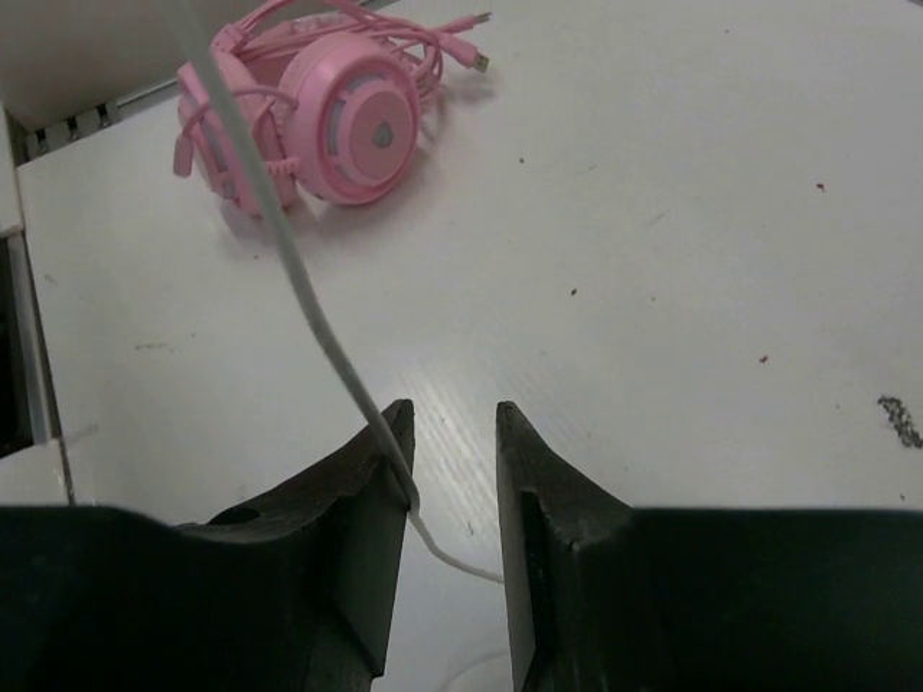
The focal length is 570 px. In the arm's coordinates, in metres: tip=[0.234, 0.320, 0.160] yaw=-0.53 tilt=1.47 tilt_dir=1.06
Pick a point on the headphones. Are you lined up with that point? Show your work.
Headphones: pixel (332, 90)
Spot straight below the gripper: (500, 553)
Error right in the image ≈ -0.086 m
Error up in the image ≈ 0.235 m
Image right, in the arm's axes = (cos(yaw), sin(yaw)) = (cos(-0.53), sin(-0.53)) = (0.863, -0.506)
Image up, in the arm's axes = (-sin(yaw), cos(yaw)) = (0.506, 0.863)
Move = error right × image right + error up × image up = -0.086 × (0.863, -0.506) + 0.235 × (0.506, 0.863) = (0.045, 0.246) m
Goal = tip + move = (0.234, 0.320) + (0.045, 0.246) = (0.279, 0.566) m
Length of the move = √(0.045² + 0.246²) = 0.250 m
Lined up (within 0.02 m)? 0.250 ≥ 0.02, so no
